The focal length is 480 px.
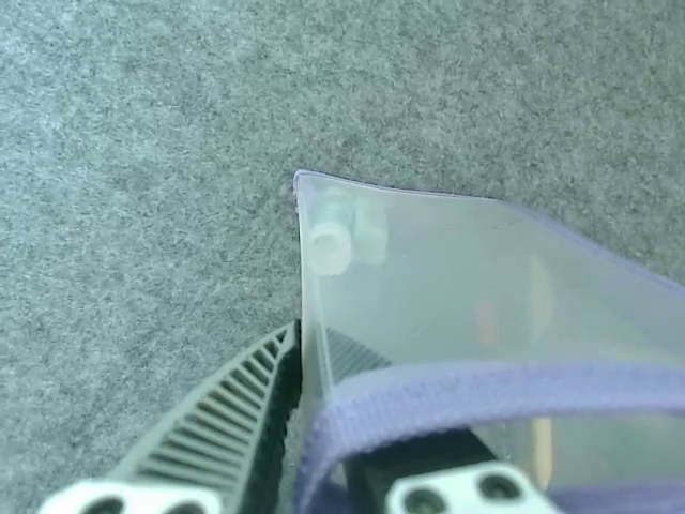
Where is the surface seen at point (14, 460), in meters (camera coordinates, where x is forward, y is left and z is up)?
(0.236, 0.160, -0.100)

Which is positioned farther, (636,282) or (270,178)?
(636,282)

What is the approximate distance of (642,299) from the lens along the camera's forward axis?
0.295 metres

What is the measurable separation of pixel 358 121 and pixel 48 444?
0.776ft

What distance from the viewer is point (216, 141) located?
0.267 meters

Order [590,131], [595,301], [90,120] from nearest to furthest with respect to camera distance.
[90,120]
[595,301]
[590,131]

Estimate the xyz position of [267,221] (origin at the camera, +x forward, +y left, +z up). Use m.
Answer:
(0.271, 0.042, 0.020)

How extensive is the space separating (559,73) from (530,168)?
0.068 meters

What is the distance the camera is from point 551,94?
31.6 cm

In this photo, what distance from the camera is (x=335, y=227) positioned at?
25.8 centimetres

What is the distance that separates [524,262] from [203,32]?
0.729ft

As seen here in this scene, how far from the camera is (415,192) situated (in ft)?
0.947

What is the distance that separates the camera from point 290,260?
272 mm

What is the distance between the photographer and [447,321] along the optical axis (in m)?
0.267

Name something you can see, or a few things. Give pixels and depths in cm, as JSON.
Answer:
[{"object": "small white cylinder", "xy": [330, 242], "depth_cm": 25.7}, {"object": "pouch", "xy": [450, 301], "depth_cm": 26.9}]

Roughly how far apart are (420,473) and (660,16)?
1.298 ft

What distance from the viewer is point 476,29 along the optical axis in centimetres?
30.6

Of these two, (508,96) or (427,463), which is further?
(508,96)
